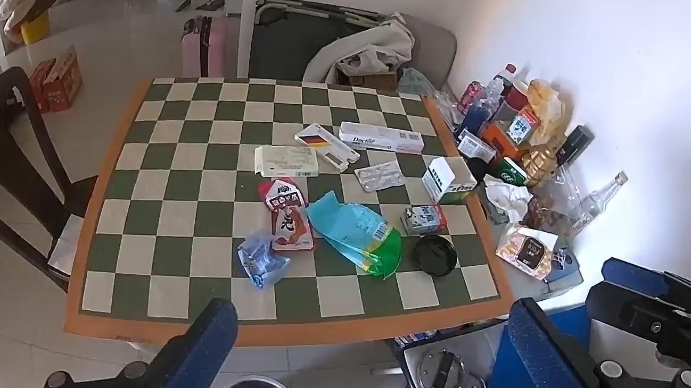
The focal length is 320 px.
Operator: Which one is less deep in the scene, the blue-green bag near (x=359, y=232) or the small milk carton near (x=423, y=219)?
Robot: Looks like the blue-green bag.
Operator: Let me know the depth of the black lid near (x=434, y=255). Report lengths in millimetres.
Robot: It's about 658 mm away.
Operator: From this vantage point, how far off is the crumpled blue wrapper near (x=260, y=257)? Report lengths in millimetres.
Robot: The depth is 513 mm.
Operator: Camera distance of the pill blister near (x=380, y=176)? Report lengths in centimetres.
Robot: 75.1 cm.
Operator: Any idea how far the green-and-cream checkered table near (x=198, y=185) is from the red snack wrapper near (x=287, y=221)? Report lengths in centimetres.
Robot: Straight line: 20.2 cm.
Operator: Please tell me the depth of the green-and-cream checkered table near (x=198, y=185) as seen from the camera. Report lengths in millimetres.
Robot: It's 589 mm away.
